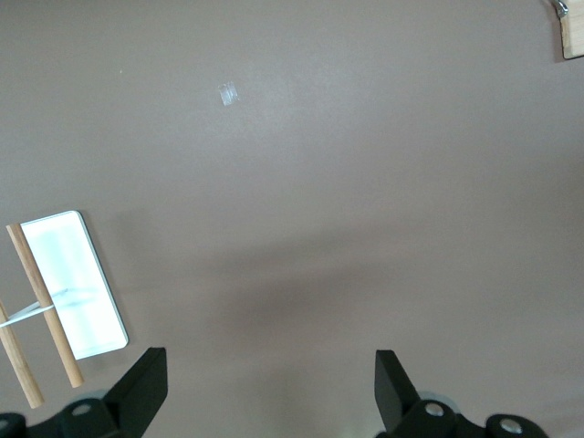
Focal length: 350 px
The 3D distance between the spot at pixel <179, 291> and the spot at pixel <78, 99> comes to thirty-three centimetres.
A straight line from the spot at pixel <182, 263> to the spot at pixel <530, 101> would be sixty centimetres long.
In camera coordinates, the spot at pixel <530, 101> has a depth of fifty-four centimetres.
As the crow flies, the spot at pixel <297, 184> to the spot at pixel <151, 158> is twenty-three centimetres.
